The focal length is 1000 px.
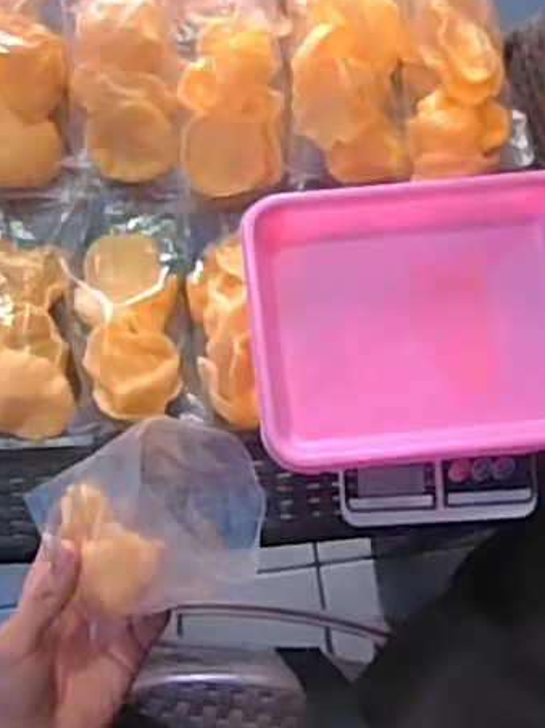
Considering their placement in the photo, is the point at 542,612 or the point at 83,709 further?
the point at 542,612

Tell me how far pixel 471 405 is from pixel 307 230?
16.2 centimetres

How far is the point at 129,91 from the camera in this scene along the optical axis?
2.250ft

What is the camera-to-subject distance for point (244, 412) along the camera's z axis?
66.3cm

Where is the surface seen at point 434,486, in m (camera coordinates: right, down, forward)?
(0.108, 0.082, 0.672)

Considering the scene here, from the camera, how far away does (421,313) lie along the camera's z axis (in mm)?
682

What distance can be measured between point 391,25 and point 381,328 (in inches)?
8.49

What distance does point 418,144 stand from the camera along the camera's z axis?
2.347ft

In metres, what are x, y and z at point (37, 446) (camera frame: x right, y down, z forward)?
(-0.159, 0.056, 0.668)

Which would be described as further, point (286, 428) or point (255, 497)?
point (286, 428)

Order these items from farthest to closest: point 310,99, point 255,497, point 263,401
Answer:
1. point 310,99
2. point 263,401
3. point 255,497

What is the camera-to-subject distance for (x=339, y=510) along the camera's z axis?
0.674 meters

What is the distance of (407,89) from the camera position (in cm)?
72.0

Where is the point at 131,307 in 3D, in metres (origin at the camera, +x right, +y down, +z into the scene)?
(-0.095, -0.038, 0.669)

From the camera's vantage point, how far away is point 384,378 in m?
0.680

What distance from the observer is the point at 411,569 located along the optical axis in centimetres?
111.3

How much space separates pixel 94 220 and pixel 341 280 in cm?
18.7

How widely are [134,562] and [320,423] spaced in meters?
0.198

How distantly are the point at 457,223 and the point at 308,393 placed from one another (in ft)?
0.495

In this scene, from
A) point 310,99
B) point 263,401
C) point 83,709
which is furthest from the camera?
point 310,99

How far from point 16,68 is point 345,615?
0.694 meters

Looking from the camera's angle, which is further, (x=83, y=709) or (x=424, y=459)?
(x=424, y=459)

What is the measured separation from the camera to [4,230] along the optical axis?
0.720m
